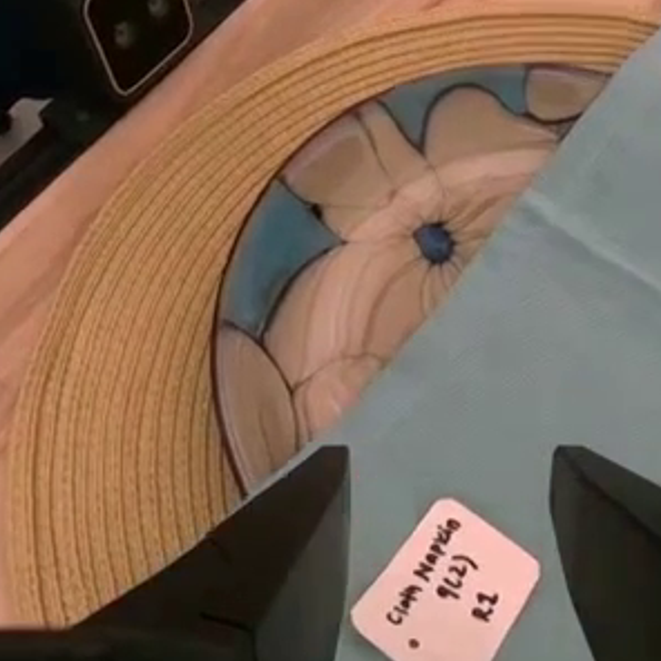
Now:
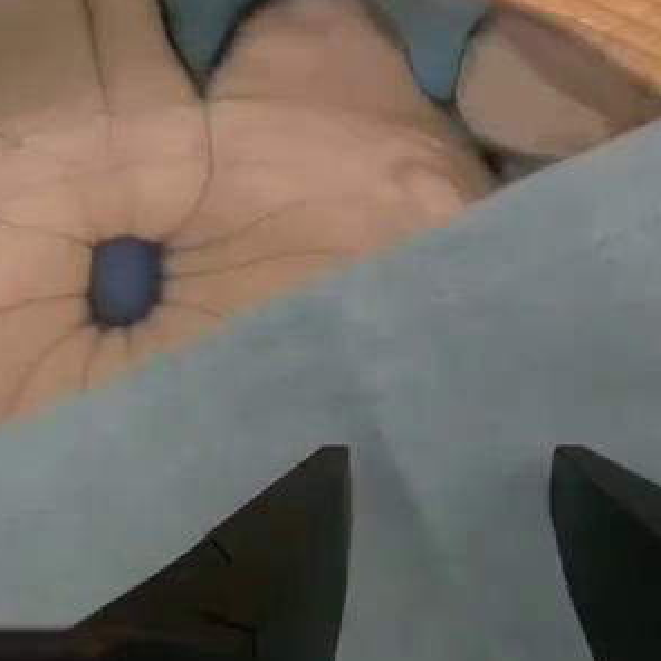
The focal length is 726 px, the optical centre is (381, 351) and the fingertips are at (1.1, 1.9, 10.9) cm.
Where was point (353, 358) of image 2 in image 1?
[557, 224]
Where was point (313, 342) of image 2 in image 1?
[536, 226]
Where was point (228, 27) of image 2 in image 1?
[425, 121]
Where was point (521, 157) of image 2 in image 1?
[566, 120]
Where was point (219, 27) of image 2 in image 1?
[421, 122]
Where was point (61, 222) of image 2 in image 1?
[393, 231]
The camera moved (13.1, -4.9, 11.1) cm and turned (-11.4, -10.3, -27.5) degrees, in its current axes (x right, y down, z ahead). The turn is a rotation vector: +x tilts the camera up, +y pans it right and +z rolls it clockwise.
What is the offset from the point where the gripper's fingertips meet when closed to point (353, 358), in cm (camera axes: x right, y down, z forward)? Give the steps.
Match in image 1: (557, 224)
Lens distortion: small
Corrected for the turn = (557, 224) rotated by (11.4, 10.3, 27.5) degrees = (791, 202)
Disparity in x = 791 - 353 = 438 px
Pixels from centre = 791 - 381 = 410 px
Depth = (focal length · move right - pixels from centre · move ahead) / disparity = (726 · 13.1 - 410 · 11.1) / 438 = (9510.6 - 4551) / 438 = 4959.6 / 438 = 11.3 cm
Right of the camera = (x - centre x) · depth / focal length = (353 - 381) · 11.3 / 726 = -0.4 cm
Down from the camera = (y - centre y) · depth / focal length = (358 - 351) · 11.3 / 726 = 0.1 cm
Offset = (right, down, depth) - fingertips = (-0.4, 0.1, 11.3) - (1.1, 1.9, 10.9) = (-1.5, -1.8, 0.4) cm
If I closed now, would that point be between the fingertips? maybe
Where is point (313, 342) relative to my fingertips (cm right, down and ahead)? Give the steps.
Match in image 1: (536, 226)
Lens distortion: small
Corrected for the turn = (536, 226) rotated by (11.4, 10.3, 27.5) degrees = (768, 193)
Disparity in x = 768 - 313 = 455 px
Pixels from centre = 768 - 381 = 387 px
Depth = (focal length · move right - pixels from centre · move ahead) / disparity = (726 · 13.1 - 387 · 11.1) / 455 = (9510.6 - 4295.7) / 455 = 5214.9 / 455 = 11.5 cm
Right of the camera = (x - centre x) · depth / focal length = (313 - 381) · 11.5 / 726 = -1.1 cm
Down from the camera = (y - centre y) · depth / focal length = (342 - 351) · 11.5 / 726 = -0.1 cm
Offset = (right, down, depth) - fingertips = (-1.1, -0.1, 11.5) - (1.1, 1.9, 10.9) = (-2.2, -2.0, 0.6) cm
If I closed now, would that point be between the fingertips? maybe
